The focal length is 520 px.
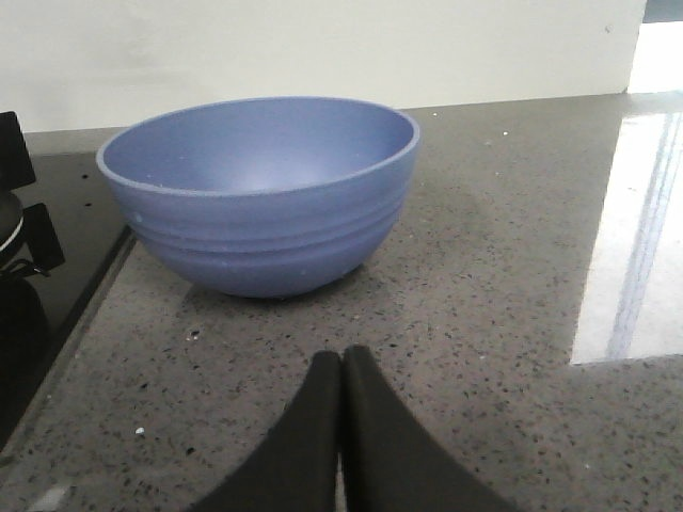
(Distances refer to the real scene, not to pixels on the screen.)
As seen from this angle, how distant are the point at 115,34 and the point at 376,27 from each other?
261 mm

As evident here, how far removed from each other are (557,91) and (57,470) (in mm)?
607

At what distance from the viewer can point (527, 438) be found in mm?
180

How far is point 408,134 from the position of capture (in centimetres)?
26.3

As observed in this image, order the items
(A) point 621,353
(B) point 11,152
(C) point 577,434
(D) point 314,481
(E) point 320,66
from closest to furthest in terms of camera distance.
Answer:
(D) point 314,481 → (C) point 577,434 → (A) point 621,353 → (B) point 11,152 → (E) point 320,66

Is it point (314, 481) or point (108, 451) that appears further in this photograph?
point (108, 451)

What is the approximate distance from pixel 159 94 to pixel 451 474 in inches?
21.86

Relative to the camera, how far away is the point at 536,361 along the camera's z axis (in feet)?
0.700

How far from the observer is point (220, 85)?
553 mm

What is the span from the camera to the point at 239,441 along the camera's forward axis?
0.183 meters

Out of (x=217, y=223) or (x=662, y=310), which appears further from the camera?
(x=662, y=310)

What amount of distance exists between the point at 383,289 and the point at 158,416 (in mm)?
119

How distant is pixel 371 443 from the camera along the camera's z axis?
0.077 meters

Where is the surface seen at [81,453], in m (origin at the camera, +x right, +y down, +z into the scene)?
(-0.091, 0.072, 0.181)

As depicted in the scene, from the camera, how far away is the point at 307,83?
566 mm

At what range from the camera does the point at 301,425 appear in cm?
8.2

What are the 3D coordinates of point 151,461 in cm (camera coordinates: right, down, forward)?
(-6.6, 7.3, 17.7)

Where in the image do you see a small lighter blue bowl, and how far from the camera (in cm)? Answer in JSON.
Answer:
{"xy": [258, 191], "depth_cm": 19.1}
